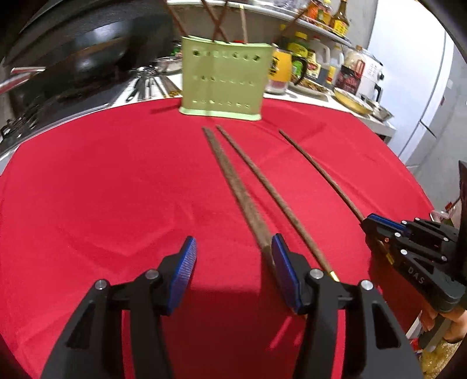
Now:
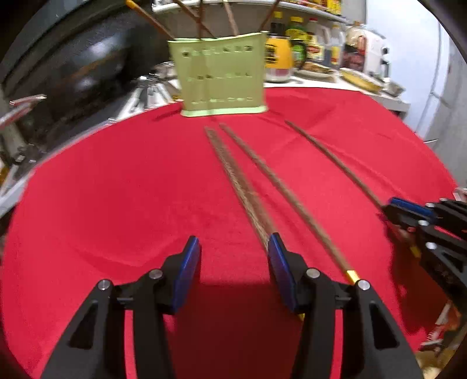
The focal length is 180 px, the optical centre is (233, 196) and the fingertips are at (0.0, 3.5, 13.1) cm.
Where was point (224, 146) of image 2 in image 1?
[220, 147]
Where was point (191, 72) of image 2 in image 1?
[197, 71]
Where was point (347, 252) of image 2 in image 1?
[329, 255]
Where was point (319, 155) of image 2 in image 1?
[309, 167]
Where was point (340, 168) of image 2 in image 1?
[327, 181]
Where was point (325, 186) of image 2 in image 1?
[313, 196]
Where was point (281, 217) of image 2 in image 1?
[271, 219]
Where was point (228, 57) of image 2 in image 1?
[235, 63]
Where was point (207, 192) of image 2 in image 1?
[202, 188]
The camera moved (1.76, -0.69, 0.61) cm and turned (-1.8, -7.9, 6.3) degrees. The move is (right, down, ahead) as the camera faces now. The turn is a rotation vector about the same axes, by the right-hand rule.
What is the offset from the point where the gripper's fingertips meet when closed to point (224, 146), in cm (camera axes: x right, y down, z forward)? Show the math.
Match in image 1: (220, 147)
Lens distortion: small
With the camera's turn undone = (220, 147) rotated by (1.8, 7.9, -6.3) degrees = (239, 141)
Shift in x = 239 - 224 = 15 px
Pixels from centre = 239 - 233 = 6 px
Depth = (focal length * move right - pixels from centre * move ahead) / shift = (180 * 1.76 - 6 * 0.61) / 15 = (316.8 - 3.66) / 15 = 313.14 / 15 = 20.9 cm
Right of the camera ≈ -1.0 cm
Down from the camera ≈ -6.0 cm
From the fingertips = (right, down, depth) - fingertips = (-1.0, -6.0, 20.9) - (0.0, 3.5, 13.1) = (-1.0, -9.5, 7.8) cm
Between the fingers? no
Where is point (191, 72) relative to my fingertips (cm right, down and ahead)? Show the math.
Match in image 1: (197, 71)
Lens distortion: too large to triangulate
Depth ≈ 21.0 cm
Right of the camera ≈ -6.0 cm
Down from the camera ≈ -17.9 cm
From the fingertips = (right, down, depth) - fingertips = (-6.0, -17.9, 21.0) - (0.0, 3.5, 13.1) = (-6.0, -21.4, 7.9) cm
Between the fingers? no
